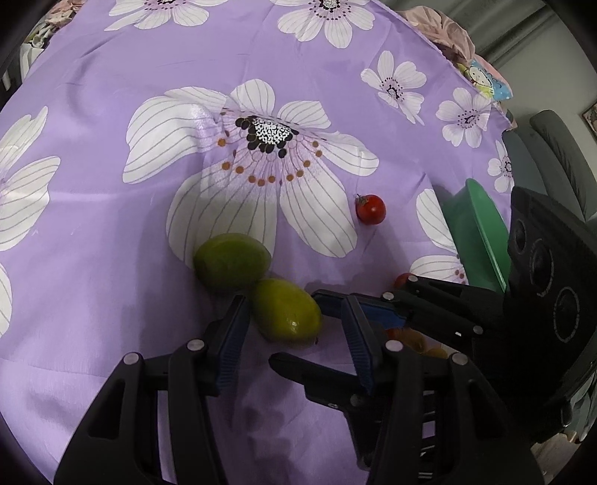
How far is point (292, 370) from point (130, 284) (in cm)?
9.4

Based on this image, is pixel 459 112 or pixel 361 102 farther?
pixel 459 112

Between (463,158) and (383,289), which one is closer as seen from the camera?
(383,289)

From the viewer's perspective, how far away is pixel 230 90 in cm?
20.1

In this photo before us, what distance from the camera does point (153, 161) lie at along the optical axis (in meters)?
0.118

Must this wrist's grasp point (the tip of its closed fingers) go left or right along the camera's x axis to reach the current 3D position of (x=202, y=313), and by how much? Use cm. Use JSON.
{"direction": "left", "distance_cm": 5.0}

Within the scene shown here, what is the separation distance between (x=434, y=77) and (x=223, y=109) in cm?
65.6

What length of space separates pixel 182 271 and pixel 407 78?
0.696 m

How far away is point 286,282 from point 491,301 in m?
0.138

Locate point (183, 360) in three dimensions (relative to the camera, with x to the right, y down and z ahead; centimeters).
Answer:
(-4.1, 4.1, 6.6)

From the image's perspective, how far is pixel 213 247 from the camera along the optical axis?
0.111 meters

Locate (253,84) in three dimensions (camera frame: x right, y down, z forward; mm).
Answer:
(-55, -192, 222)

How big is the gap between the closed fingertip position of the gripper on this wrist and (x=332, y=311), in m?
0.023

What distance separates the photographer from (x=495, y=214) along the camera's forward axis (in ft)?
0.976

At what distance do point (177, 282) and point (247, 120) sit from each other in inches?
5.03

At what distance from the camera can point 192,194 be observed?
11.8 cm

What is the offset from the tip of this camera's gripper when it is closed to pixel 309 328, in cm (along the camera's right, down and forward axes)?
(0.5, 0.8, -2.0)

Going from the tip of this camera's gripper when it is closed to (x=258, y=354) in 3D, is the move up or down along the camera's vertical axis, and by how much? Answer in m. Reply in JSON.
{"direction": "down", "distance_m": 0.031}

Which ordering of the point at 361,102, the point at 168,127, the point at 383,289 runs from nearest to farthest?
the point at 168,127 → the point at 383,289 → the point at 361,102

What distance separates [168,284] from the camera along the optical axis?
3.69 inches

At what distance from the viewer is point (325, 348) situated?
5.73 inches

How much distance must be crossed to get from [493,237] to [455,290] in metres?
0.311

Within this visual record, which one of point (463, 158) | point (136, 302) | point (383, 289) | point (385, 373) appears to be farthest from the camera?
point (463, 158)

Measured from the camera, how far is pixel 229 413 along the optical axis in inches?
3.85

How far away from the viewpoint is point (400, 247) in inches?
8.80

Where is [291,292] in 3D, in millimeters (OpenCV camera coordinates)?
(-4, 26, 120)

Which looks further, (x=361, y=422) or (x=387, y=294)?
(x=387, y=294)
